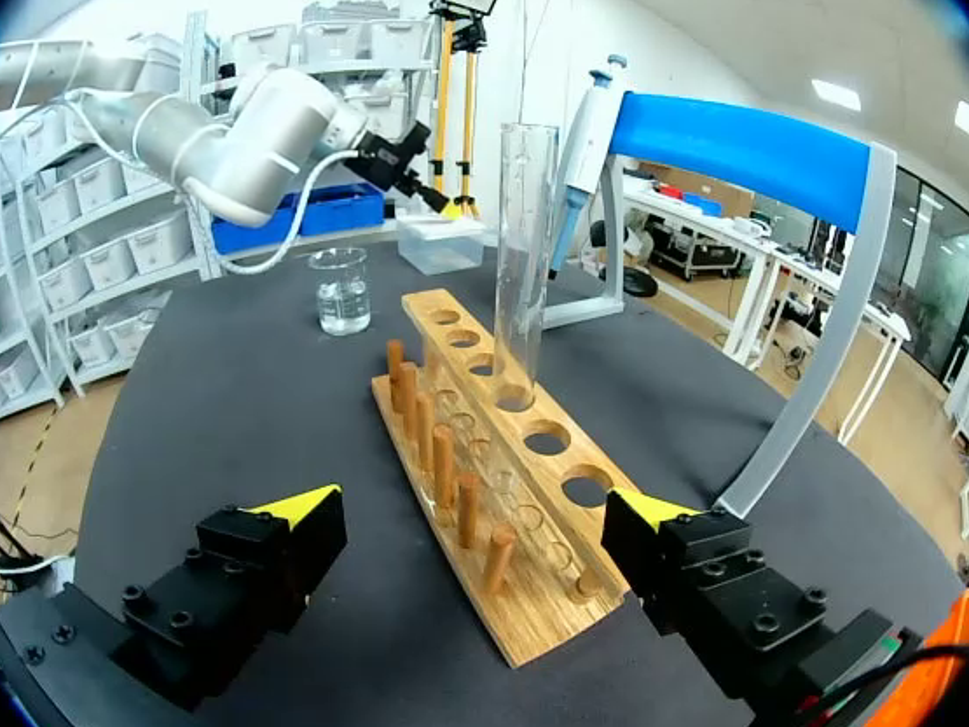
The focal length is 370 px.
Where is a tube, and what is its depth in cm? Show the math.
Pixel: (524, 243)
Edges: (497, 265), (548, 267)
Apparent span = √((548 - 497)² + (267 - 265)²) = 51 px
Real span ≈ 1.9 cm
Depth = focal length · real span / apparent span = 370 · 1.9 / 51 = 13.8 cm
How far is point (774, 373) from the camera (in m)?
1.73
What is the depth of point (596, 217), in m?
2.78
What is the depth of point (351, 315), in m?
0.38
